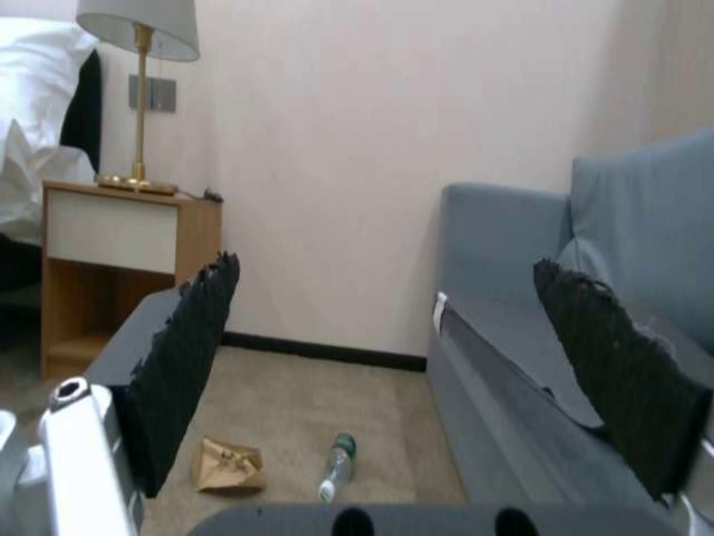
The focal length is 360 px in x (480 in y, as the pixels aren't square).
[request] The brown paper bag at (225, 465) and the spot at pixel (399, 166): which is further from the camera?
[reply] the spot at pixel (399, 166)
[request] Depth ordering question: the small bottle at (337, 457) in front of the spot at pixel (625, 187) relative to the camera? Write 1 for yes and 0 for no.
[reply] 1
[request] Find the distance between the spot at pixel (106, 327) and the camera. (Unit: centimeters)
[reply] around 124 centimeters
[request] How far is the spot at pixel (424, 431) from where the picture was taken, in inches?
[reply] around 43 inches
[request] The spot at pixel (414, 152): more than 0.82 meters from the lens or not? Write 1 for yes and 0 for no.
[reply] 1
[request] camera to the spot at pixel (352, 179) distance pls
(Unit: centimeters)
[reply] around 140 centimeters
